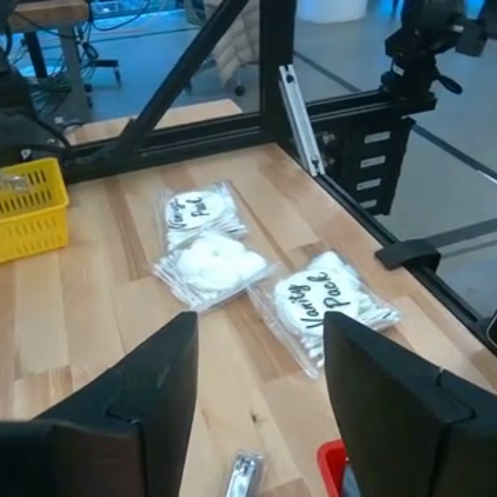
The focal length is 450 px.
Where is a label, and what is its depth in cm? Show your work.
Position in the image: (193, 207)
Endpoints: (166, 211), (225, 211)
Apparent size = 225 - 166 = 59 px
Real size: about 6.4 cm
Distance = focal length * real size / apparent size = 450 * 6.4 / 59 = 48.8 cm
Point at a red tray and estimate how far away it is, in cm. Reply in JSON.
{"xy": [332, 474], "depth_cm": 23.4}
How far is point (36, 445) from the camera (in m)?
0.034
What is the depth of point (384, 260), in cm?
43.5
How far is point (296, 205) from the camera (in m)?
0.526
